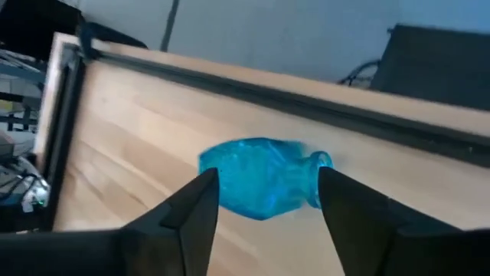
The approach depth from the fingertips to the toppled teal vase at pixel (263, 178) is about 85 mm.
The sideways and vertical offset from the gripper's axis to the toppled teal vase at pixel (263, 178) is 6 mm right and 49 mm down.
